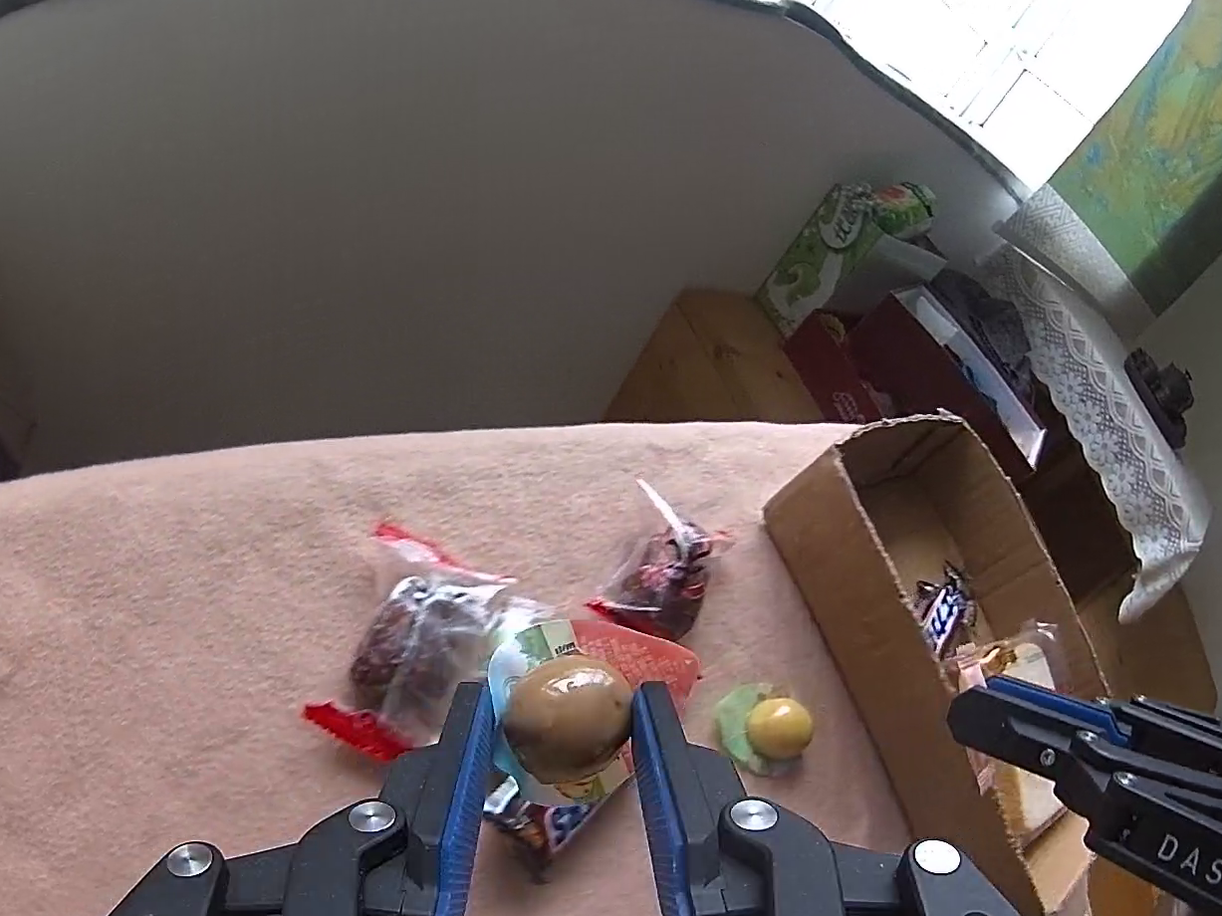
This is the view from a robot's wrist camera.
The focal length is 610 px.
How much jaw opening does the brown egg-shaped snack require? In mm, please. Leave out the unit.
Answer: 26
